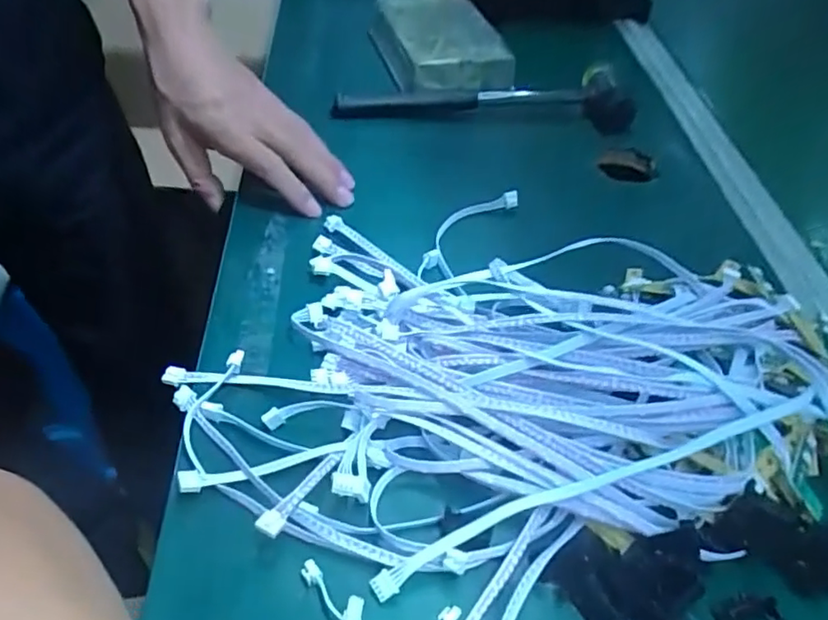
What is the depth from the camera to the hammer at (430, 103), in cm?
57.4
